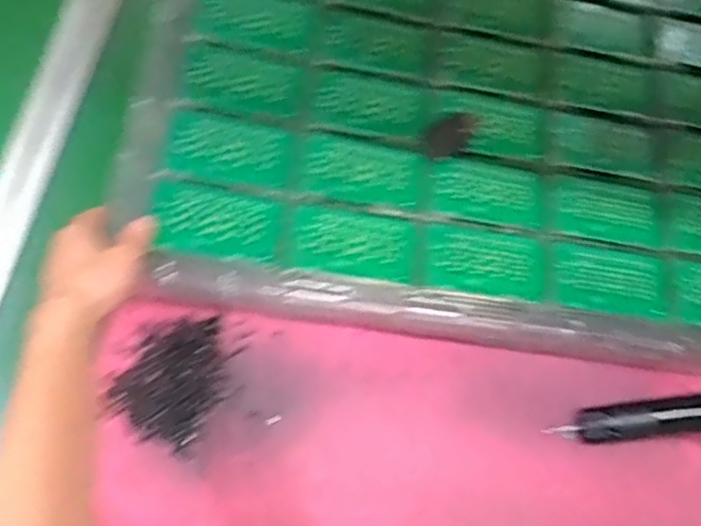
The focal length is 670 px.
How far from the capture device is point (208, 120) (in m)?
0.592

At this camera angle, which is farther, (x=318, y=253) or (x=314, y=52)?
(x=314, y=52)

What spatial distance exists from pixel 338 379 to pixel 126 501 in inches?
7.87

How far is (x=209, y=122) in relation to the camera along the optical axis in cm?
59.1

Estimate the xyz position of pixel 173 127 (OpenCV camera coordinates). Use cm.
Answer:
(-15.2, -11.6, 58.1)

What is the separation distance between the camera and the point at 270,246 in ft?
1.862

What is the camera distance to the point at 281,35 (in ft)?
2.069

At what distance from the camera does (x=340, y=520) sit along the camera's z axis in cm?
58.0

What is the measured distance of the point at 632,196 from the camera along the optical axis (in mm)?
624

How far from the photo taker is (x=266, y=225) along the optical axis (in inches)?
22.55

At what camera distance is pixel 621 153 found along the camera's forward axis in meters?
0.632

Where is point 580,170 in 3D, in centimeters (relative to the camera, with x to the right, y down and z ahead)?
(21.9, -8.8, 62.5)

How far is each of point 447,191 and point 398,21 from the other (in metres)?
0.186

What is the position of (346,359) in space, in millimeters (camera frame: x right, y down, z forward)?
(-3, 88, 615)

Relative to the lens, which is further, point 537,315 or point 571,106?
point 571,106

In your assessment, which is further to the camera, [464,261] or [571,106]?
[571,106]

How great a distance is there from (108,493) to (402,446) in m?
0.248

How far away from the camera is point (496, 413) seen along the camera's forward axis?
0.625 meters

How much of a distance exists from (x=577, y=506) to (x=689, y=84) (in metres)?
0.433

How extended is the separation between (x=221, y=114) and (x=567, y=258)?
0.336 m

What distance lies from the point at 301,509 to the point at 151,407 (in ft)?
0.509
